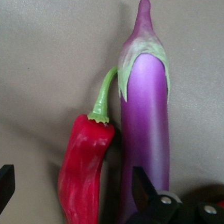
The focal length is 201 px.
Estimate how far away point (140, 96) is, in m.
0.140
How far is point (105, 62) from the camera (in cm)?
17.1
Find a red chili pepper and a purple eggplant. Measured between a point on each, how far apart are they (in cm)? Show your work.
Red chili pepper: pixel (82, 173), depth ≈ 14.9 cm
Purple eggplant: pixel (145, 125), depth ≈ 14.3 cm
Gap across the image ≈ 5.8 cm
Depth gap = 14.9 - 14.3 = 0.6 cm
Total distance = sqrt(gap across the image^2 + depth gap^2) = sqrt(5.8^2 + 0.6^2) = 5.8 cm
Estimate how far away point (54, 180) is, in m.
0.193
